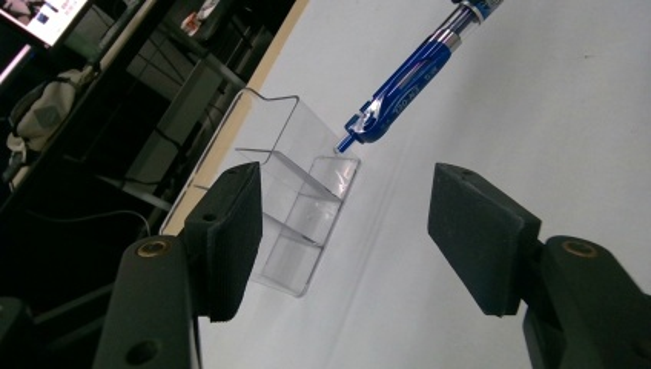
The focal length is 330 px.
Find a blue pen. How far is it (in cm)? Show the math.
Location: (369, 123)
Endpoints: (404, 62), (427, 83)
Apparent span = √((427 - 404)² + (83 - 62)²) = 31 px
Physical span ≈ 1.2 cm
Distance = focal length × physical span / apparent span = 330 × 1.2 / 31 = 12.8 cm
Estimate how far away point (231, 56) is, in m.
2.27
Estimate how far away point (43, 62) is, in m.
1.43
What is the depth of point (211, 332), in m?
0.30
